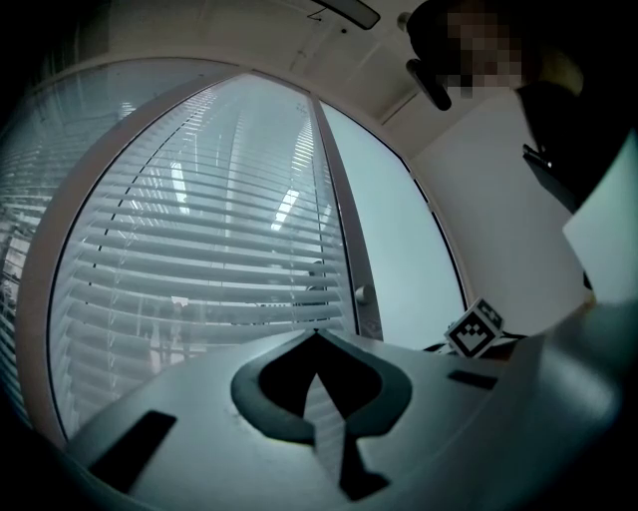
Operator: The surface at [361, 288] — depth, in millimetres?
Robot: It's about 210 mm away.
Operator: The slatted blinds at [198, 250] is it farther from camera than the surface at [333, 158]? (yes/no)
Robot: No.
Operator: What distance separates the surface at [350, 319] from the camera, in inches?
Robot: It's roughly 8 in from the lens.
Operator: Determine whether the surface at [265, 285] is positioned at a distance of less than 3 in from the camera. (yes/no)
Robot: No.
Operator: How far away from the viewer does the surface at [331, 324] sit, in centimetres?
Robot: Its depth is about 19 cm.
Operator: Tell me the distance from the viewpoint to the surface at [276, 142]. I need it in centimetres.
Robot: Approximately 29 cm.
